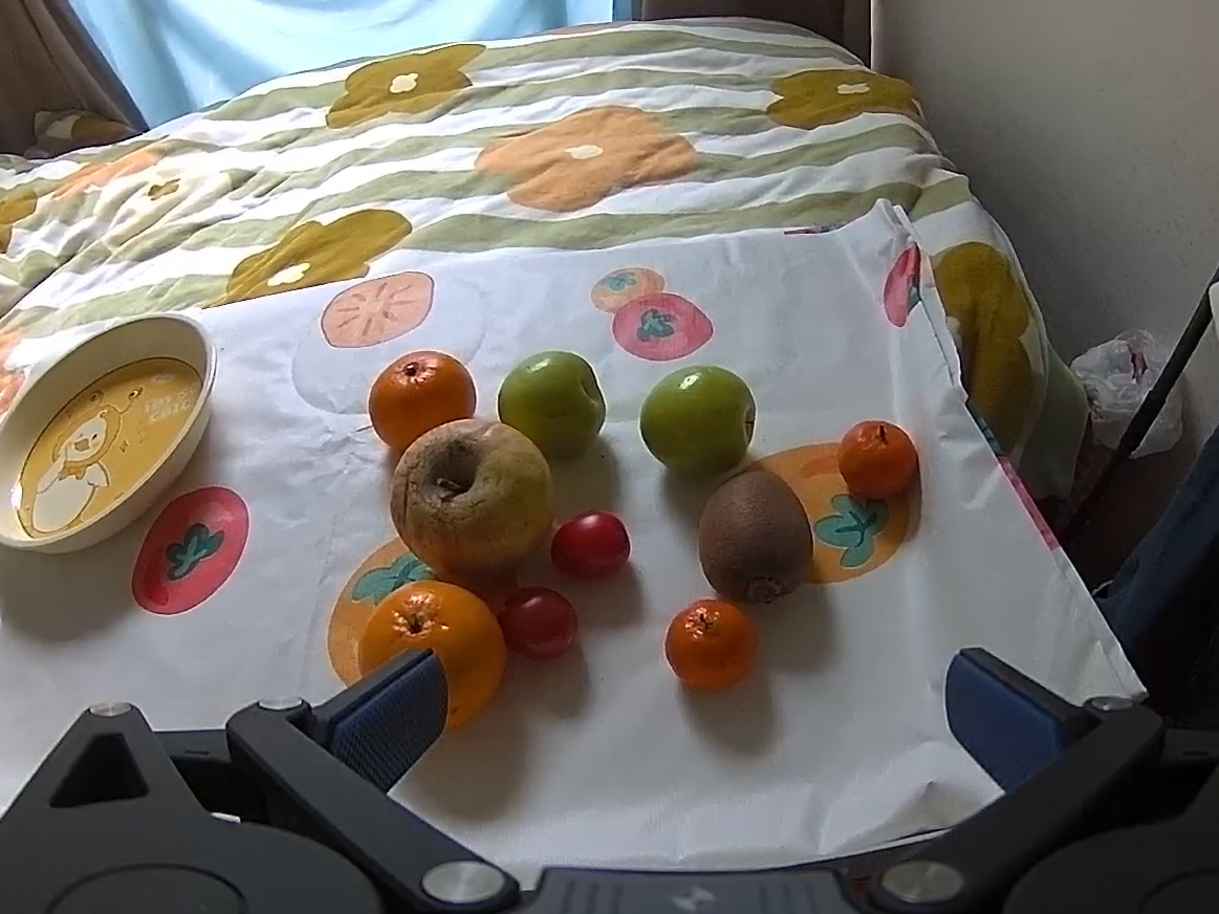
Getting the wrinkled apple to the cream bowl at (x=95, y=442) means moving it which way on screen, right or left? left
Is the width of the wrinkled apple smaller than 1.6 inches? No
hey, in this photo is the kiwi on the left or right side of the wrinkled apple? right
